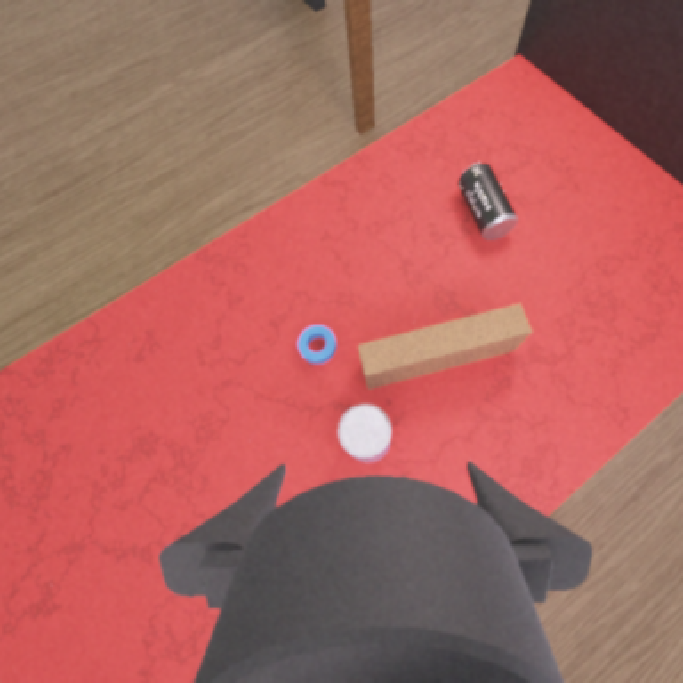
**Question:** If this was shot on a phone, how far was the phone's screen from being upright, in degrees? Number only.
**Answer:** 70

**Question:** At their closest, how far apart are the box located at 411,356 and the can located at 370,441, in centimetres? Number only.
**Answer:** 4.4

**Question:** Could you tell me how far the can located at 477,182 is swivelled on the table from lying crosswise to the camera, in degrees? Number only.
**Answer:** 74

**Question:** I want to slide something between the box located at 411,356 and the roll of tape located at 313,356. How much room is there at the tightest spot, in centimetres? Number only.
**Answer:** 4.5

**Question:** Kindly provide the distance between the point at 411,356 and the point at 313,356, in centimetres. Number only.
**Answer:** 16.6

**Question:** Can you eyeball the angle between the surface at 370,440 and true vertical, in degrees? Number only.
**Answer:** 89

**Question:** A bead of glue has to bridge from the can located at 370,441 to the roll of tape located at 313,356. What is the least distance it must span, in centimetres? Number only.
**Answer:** 10.9

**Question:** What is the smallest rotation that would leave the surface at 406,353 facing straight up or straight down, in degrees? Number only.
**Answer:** 1

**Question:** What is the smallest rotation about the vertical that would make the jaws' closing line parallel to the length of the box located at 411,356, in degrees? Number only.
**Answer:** 14

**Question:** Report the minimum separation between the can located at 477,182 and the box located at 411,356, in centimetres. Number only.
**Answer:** 15.6

